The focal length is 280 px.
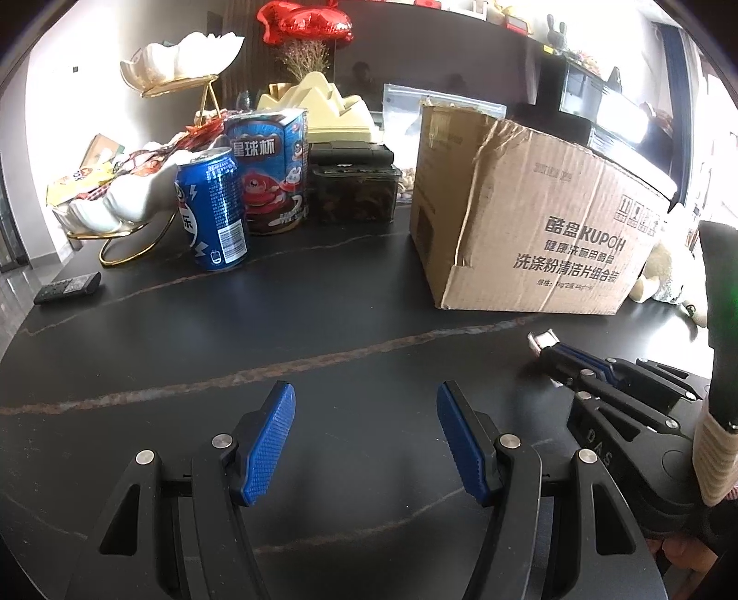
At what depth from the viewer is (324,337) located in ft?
0.673

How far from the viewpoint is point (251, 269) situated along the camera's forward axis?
0.260m

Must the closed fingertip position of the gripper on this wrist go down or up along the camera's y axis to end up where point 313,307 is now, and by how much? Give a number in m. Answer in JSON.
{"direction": "up", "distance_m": 0.040}

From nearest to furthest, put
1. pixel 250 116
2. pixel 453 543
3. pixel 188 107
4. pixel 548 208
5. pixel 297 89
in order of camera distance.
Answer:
pixel 453 543, pixel 548 208, pixel 250 116, pixel 297 89, pixel 188 107

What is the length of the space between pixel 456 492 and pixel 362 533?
5.6cm

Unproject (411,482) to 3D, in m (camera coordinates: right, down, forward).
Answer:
(0.025, 0.092, 0.134)

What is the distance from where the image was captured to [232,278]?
9.81 inches

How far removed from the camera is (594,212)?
0.153 metres

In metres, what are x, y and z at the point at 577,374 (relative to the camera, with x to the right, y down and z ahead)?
(0.123, 0.035, 0.128)

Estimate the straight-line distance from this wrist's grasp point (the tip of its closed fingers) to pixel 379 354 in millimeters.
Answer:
68

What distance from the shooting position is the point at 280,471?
13.4 centimetres

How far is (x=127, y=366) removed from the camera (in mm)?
166

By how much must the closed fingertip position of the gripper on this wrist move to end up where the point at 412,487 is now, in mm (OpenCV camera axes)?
(25, 59, 1)

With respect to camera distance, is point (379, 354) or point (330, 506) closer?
point (330, 506)

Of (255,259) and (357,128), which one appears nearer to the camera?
(255,259)

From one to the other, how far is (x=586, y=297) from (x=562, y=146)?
15.6cm

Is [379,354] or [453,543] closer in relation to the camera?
[453,543]

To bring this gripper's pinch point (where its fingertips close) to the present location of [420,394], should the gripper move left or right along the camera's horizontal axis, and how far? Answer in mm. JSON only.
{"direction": "right", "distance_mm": 36}

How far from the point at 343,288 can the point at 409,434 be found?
0.450 feet

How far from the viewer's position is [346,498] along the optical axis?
12.6cm

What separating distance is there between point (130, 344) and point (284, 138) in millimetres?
243

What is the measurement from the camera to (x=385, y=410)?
166 millimetres

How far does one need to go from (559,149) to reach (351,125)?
301 mm

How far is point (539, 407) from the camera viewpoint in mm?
167

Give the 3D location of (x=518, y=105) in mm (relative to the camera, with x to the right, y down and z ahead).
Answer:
(907, -1236, 1162)

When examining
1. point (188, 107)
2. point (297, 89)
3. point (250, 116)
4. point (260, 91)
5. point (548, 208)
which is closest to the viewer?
point (548, 208)

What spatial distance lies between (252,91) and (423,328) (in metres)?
1.721
